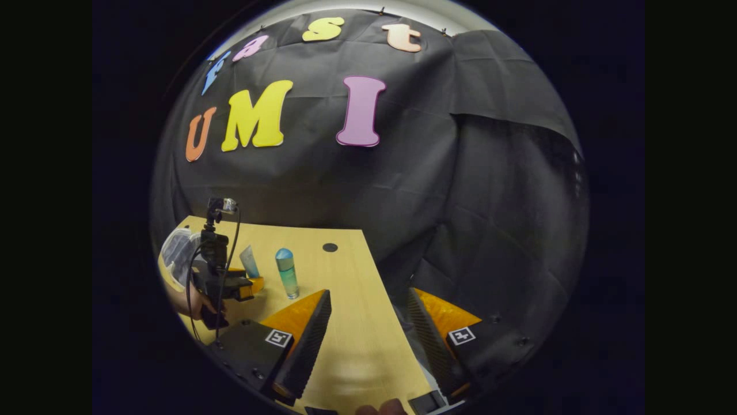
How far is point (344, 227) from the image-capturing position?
2.892 ft

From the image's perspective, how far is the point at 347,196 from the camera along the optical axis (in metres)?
0.814

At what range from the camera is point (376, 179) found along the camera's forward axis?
2.627 ft

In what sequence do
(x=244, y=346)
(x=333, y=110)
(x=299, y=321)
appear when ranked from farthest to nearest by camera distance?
1. (x=333, y=110)
2. (x=299, y=321)
3. (x=244, y=346)

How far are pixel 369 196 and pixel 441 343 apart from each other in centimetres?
79.1

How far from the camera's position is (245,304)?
1.228ft

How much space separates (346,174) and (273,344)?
2.524ft

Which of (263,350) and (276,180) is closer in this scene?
(263,350)

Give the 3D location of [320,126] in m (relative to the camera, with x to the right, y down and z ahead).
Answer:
(-0.181, -0.449, 0.647)

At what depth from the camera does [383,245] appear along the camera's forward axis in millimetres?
967

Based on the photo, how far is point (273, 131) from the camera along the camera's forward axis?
0.618 meters

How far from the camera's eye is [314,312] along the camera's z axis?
108 mm

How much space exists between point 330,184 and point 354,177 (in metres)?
0.105

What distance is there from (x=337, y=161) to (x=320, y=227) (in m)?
0.347

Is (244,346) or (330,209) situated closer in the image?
(244,346)

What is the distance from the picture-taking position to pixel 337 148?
706mm

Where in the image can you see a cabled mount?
(216, 242)

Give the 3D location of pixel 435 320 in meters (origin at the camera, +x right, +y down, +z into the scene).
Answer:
(0.042, 0.065, 0.095)
